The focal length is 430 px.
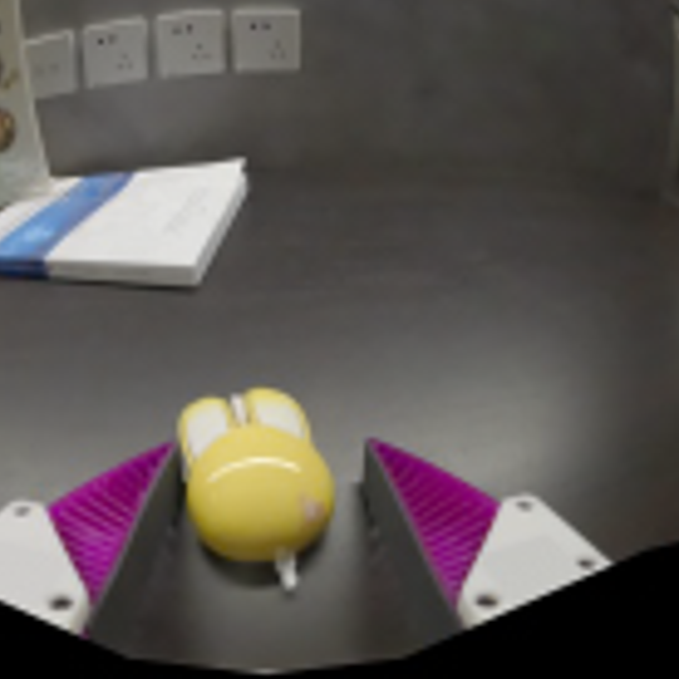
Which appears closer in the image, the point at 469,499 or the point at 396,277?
the point at 469,499

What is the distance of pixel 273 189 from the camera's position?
50.7 cm

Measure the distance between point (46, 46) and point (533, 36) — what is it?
0.741 metres

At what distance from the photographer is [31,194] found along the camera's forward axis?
42.2cm

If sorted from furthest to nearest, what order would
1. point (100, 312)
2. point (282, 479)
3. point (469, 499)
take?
point (100, 312) → point (282, 479) → point (469, 499)

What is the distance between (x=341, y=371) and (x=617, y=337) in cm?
24.3

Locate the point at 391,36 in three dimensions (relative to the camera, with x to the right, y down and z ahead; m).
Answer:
(0.090, -0.410, 0.487)

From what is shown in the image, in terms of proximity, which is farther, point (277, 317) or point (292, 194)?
point (292, 194)

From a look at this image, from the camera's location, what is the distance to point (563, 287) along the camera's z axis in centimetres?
36.7

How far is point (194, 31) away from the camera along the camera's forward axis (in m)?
0.423

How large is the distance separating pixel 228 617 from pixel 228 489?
0.195 ft

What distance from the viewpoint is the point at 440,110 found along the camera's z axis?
0.570 metres

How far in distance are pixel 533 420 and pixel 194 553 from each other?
196mm

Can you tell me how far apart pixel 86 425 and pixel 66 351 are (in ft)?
0.240

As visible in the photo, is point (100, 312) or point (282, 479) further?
point (100, 312)

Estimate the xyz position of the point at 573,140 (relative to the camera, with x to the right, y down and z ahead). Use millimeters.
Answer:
(450, -340, 643)

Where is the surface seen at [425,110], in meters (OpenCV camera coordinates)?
(0.140, -0.330, 0.565)

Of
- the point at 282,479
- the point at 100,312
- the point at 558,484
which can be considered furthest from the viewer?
the point at 100,312

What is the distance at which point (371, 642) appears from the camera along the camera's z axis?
5.38 inches

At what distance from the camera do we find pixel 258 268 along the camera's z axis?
0.354 metres

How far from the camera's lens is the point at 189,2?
0.398 metres

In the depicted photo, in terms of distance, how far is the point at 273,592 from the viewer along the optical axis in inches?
5.97

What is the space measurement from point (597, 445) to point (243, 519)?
208 mm
